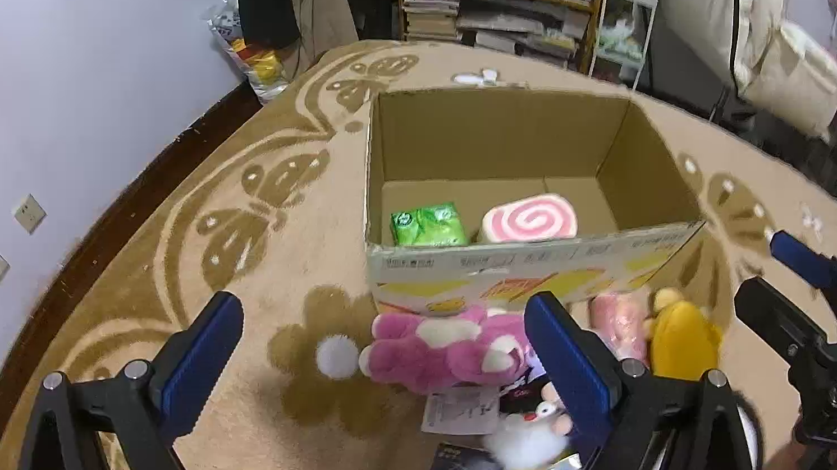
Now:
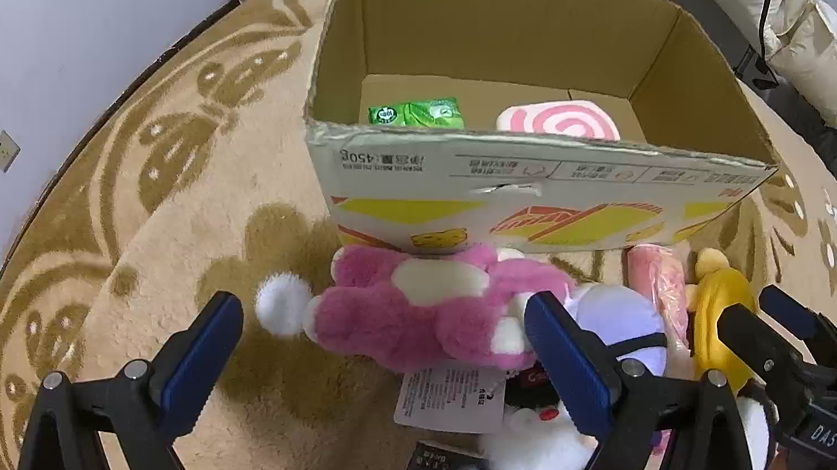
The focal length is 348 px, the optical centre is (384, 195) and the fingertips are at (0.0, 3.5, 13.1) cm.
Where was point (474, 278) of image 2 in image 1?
[470, 328]
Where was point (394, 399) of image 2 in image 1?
[421, 415]
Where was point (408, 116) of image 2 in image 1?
[420, 220]
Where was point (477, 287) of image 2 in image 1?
[472, 334]
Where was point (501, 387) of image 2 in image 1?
[495, 402]
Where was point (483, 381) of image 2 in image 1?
[483, 399]
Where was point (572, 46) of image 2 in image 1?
[542, 147]
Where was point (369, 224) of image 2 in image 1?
[399, 298]
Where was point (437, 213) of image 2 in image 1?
[442, 289]
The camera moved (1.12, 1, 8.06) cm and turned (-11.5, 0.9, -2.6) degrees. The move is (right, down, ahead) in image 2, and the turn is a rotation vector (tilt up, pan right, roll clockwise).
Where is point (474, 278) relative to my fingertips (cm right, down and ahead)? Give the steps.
In image 1: (470, 328)
Lens distortion: too large to triangulate
Depth ~ 14.4 cm
Right of the camera ~ 3.9 cm
Down from the camera ~ 3.6 cm
From the fingertips = (right, down, depth) - fingertips = (3.9, 3.6, 14.4) - (0.0, 3.5, 13.1) = (3.9, 0.1, 1.3) cm
Between the fingers? maybe
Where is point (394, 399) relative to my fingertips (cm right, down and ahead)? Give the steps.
In image 1: (421, 415)
Lens distortion: too large to triangulate
Depth ~ 14.9 cm
Right of the camera ~ 0.5 cm
Down from the camera ~ 10.0 cm
From the fingertips = (right, down, depth) - fingertips = (0.5, 10.0, 14.9) - (0.0, 3.5, 13.1) = (0.5, 6.5, 1.8) cm
Between the fingers? no
